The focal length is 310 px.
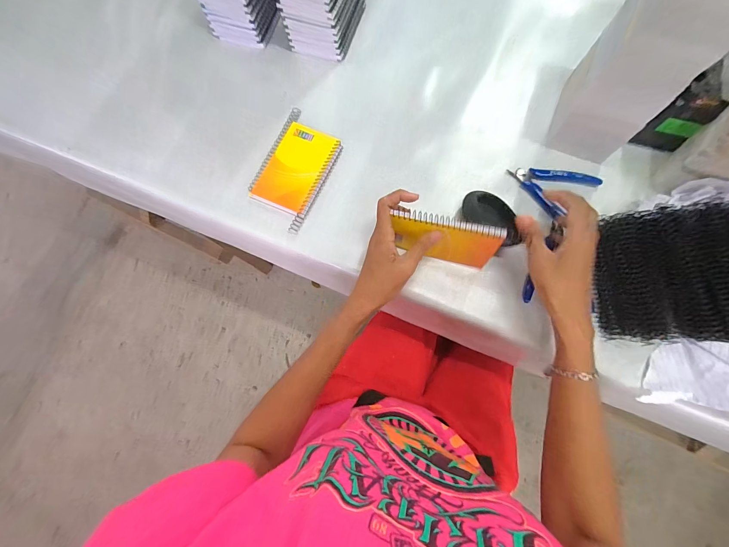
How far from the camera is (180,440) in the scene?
3.434 ft

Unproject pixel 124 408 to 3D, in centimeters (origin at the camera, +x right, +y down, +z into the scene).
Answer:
(-80.9, 45.5, 105.8)

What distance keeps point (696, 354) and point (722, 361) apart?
2.2 centimetres

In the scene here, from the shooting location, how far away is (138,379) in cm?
109.1

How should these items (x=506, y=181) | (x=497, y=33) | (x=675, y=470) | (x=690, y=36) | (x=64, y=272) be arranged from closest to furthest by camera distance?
(x=690, y=36)
(x=506, y=181)
(x=497, y=33)
(x=675, y=470)
(x=64, y=272)

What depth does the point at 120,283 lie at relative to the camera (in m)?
1.183

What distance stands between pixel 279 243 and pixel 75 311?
1.167 meters

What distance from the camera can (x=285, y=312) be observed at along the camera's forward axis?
45.71 inches

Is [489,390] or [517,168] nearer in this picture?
[517,168]

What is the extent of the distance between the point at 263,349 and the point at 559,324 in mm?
1019

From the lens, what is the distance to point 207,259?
1.198 metres

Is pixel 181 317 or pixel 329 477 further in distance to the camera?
pixel 181 317

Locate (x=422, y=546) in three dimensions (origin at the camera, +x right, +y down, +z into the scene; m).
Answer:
(0.038, 0.176, 0.203)

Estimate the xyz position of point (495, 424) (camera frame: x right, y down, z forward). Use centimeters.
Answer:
(21.5, 24.6, 51.2)

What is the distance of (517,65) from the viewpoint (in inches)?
19.10

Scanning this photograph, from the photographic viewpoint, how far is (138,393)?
42.34 inches

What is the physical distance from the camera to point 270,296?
46.15 inches

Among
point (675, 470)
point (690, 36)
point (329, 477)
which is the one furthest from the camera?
point (675, 470)

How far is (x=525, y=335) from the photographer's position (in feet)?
1.297

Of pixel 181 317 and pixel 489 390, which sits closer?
pixel 489 390

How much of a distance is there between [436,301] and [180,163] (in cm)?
42.5

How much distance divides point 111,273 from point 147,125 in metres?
0.969

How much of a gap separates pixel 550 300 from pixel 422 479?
8.50 inches
